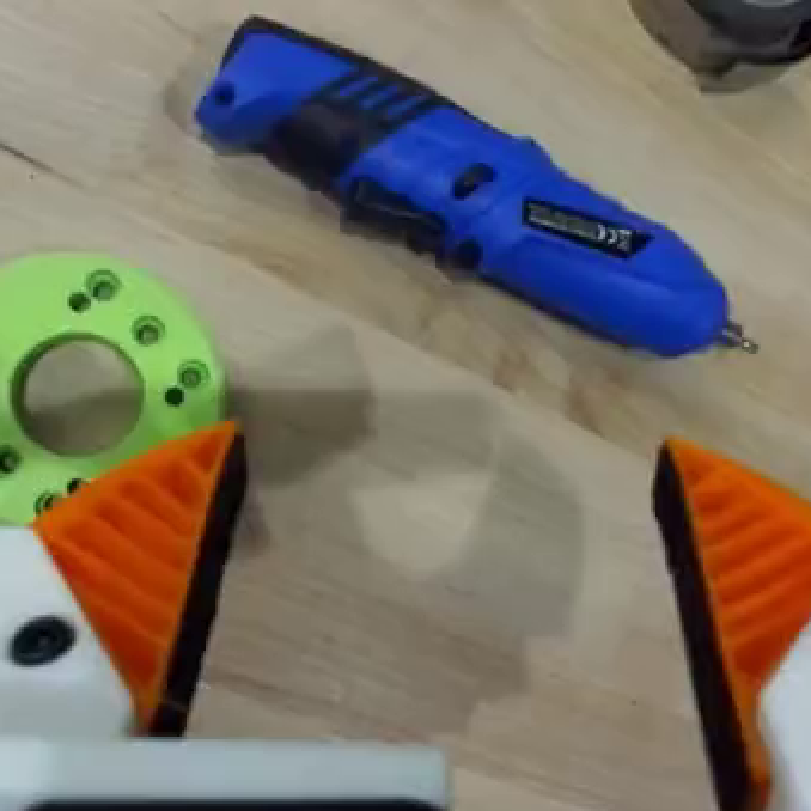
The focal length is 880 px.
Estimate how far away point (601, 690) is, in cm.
34.6
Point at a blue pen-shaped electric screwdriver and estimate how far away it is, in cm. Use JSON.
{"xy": [450, 183], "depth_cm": 28.9}
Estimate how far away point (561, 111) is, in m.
0.350
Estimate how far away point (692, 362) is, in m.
0.367
